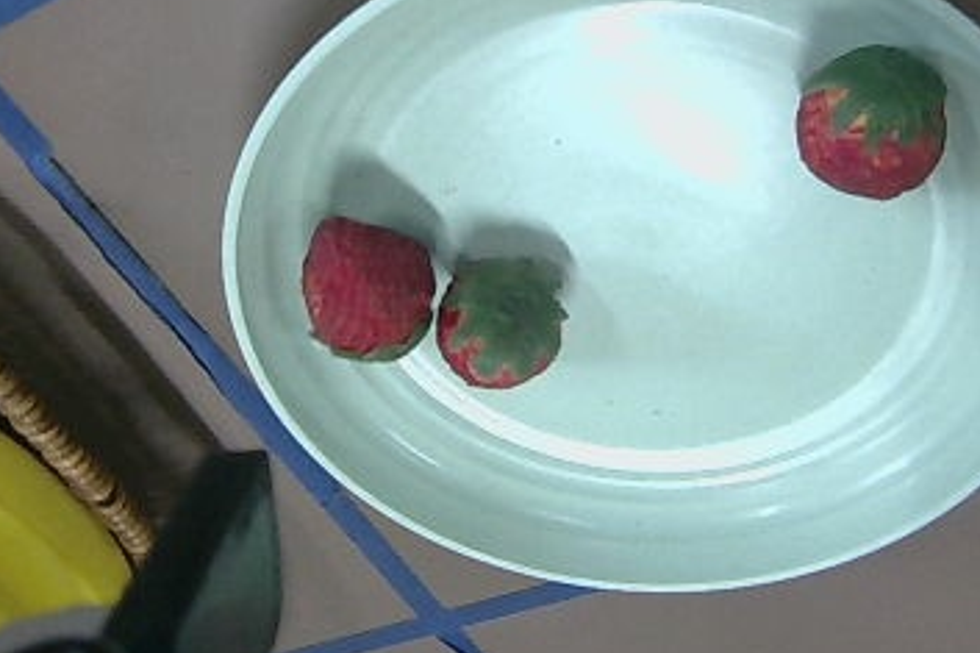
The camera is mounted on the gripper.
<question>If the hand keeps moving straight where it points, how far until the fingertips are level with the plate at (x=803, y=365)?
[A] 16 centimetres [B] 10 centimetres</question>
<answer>[A]</answer>
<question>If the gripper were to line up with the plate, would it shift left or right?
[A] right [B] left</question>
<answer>[A]</answer>
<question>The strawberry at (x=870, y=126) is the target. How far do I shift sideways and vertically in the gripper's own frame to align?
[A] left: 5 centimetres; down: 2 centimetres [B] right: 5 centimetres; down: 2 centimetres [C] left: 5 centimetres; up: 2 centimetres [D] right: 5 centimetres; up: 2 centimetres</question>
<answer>[D]</answer>
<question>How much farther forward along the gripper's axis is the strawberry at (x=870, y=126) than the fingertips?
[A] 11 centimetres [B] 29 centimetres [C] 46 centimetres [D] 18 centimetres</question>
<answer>[A]</answer>
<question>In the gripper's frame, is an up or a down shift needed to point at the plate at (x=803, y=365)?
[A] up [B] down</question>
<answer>[B]</answer>
